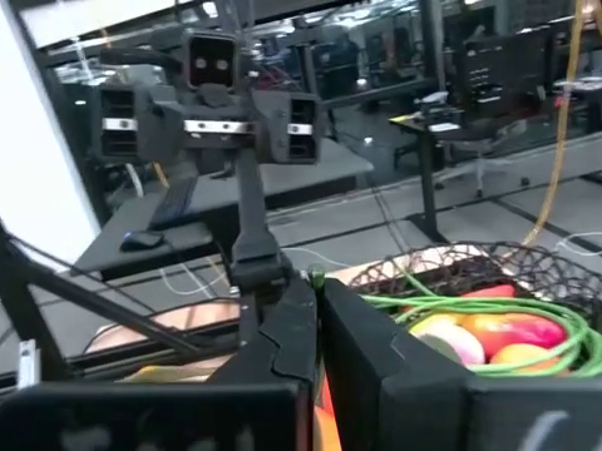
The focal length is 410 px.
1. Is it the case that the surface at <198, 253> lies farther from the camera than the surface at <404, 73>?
no
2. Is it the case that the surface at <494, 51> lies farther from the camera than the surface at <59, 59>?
no
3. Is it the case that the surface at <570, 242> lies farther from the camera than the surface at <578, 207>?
no
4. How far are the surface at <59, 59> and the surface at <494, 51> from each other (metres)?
approx. 3.21 m
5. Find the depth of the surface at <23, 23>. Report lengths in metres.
approx. 3.08 m
